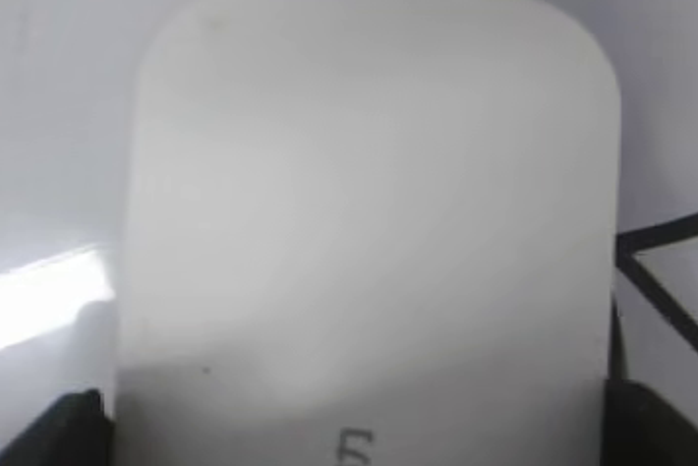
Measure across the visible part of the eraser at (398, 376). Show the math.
Real span ≈ 5.6 cm
Edges: (118, 368), (602, 383)
Span in pixels = √((602 − 118)² + (383 − 368)²) = 484 px
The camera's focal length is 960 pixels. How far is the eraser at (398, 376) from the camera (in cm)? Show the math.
Distance = focal length × real span ÷ span in pixels = 960 × 5.6 ÷ 484 = 11.1 cm
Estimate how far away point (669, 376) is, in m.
0.163
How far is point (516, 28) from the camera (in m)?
0.114
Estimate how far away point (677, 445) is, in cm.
10.0
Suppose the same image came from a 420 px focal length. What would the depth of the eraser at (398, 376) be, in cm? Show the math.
Distance = focal length × real span ÷ span in pixels = 420 × 5.6 ÷ 484 = 4.9 cm
